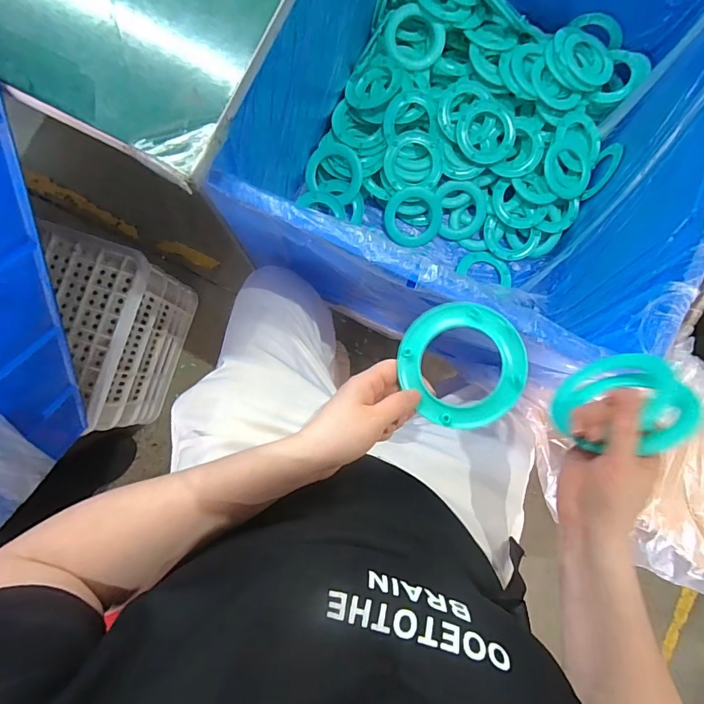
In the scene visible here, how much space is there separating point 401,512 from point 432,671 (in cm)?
17.8

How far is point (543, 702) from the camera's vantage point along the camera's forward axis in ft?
0.68

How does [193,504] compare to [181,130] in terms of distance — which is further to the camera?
[181,130]

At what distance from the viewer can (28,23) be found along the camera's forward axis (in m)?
0.39

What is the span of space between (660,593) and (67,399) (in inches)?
55.93

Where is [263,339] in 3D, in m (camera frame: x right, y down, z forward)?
(-0.113, -0.015, 0.561)

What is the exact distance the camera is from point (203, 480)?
331mm

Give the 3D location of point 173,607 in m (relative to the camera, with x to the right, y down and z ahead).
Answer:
(-0.087, 0.125, 0.211)

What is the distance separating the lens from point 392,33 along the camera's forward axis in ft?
2.58

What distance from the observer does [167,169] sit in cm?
38.8

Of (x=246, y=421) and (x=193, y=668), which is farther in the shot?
(x=246, y=421)

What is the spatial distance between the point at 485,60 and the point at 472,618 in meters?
0.90

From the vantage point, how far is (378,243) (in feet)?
1.45

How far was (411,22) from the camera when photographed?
0.81 meters

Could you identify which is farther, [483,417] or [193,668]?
[483,417]

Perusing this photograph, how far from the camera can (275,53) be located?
0.49m

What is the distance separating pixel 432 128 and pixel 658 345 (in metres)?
0.56

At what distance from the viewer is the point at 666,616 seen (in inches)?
43.00

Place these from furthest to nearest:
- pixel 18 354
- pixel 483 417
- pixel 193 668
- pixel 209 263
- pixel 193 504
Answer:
1. pixel 209 263
2. pixel 18 354
3. pixel 483 417
4. pixel 193 504
5. pixel 193 668

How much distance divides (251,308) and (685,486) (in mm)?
609

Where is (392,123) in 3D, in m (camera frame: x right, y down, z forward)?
(0.073, -0.403, 0.783)

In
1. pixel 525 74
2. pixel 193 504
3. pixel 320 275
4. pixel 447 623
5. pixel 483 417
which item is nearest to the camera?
pixel 447 623

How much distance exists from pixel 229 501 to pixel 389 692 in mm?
180
